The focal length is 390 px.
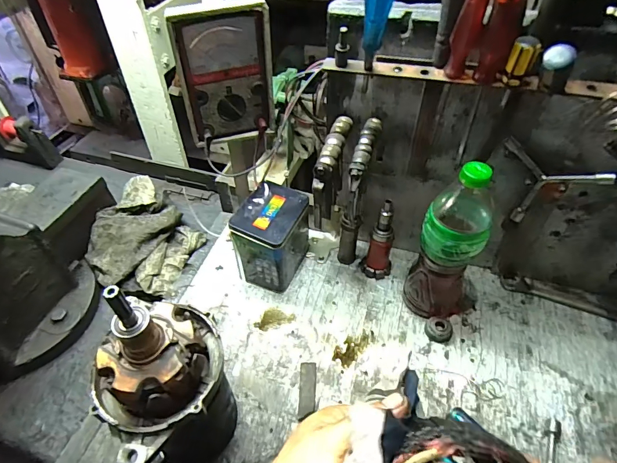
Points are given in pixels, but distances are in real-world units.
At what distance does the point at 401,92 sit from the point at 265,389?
0.448 metres

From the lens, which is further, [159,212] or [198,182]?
[198,182]

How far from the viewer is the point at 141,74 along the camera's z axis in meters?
0.880

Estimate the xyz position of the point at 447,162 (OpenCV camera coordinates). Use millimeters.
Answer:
(193, -98, 574)

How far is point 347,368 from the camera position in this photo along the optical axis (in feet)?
1.900

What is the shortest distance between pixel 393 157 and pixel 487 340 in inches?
12.13

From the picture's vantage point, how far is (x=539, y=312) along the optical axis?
644 mm

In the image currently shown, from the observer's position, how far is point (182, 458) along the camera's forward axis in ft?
1.568

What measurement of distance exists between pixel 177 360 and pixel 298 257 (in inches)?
14.65

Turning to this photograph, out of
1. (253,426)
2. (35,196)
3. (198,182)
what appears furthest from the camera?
(198,182)

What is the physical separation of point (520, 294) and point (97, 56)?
1.180 meters

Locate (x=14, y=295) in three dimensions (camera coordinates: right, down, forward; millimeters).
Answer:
(-450, 98, 551)

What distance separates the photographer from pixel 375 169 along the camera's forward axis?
63.5 cm

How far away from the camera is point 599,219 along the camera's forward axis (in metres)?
0.569

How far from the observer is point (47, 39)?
1063mm

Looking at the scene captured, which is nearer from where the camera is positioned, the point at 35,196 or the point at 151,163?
the point at 35,196

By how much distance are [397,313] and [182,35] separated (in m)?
0.506

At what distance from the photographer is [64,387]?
572 millimetres

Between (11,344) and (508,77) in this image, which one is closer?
(508,77)

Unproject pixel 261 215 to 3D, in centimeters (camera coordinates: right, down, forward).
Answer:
(-7.8, -2.6, 61.7)

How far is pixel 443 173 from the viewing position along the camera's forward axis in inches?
23.17

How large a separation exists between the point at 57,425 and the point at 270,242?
41.9 centimetres

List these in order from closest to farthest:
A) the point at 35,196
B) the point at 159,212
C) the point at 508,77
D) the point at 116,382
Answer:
the point at 116,382
the point at 508,77
the point at 35,196
the point at 159,212
